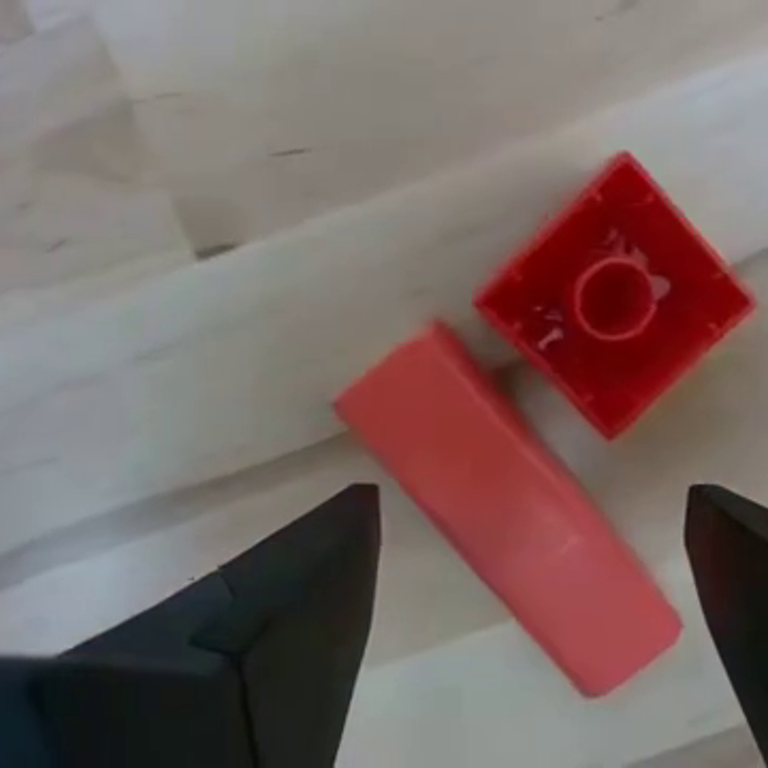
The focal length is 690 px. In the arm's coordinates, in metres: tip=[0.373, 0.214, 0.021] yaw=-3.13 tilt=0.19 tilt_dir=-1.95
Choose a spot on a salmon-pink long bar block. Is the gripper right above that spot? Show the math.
Salmon-pink long bar block: pixel (506, 506)
Spot straight below the gripper: (527, 489)
Gap right in the picture ~ -0.003 m
Gap up in the picture ~ -0.003 m
Picture right, in the arm's axes = (cos(yaw), sin(yaw)) = (cos(-3.13), sin(-3.13)) = (-1.000, -0.012)
Picture up, in the arm's axes = (-sin(yaw), cos(yaw)) = (0.012, -1.000)
Move = gap right * picture right + gap up * picture up = -0.003 * (-1.000, -0.012) + (-0.003) * (0.012, -1.000) = (0.003, 0.003) m
New position = tip + move = (0.373, 0.214) + (0.003, 0.003) = (0.376, 0.217) m
Distance to move = sqrt(0.003**2 + 0.003**2) = 0.004 m
Lined up (within 0.02 m)? 0.004 < 0.02, so yes
